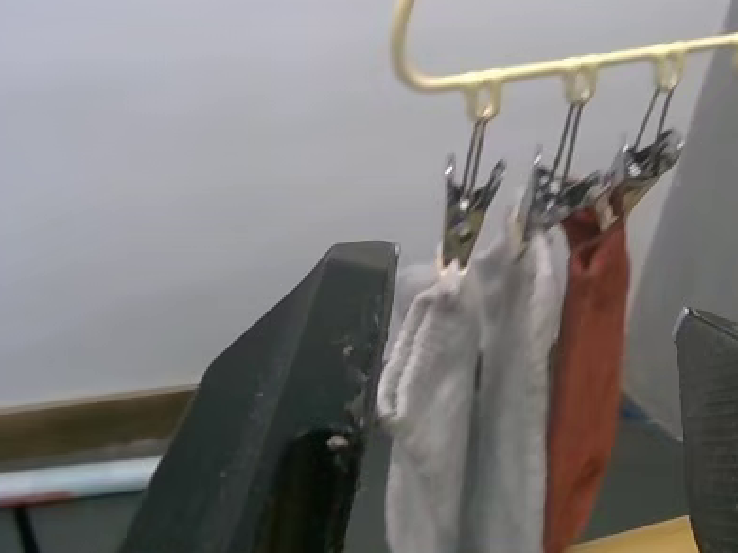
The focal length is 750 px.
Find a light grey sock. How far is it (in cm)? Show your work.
Pixel: (521, 302)
Opposite edges: (477, 395), (547, 398)
Apparent size = √((547 - 477)² + (398 - 395)²) = 70 px
Real size ≈ 2.7 cm
Distance from the camera = focal length × real size / apparent size = 750 × 2.7 / 70 = 28.9 cm
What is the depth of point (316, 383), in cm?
6.9
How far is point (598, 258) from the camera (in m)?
0.282
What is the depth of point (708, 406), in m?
0.094
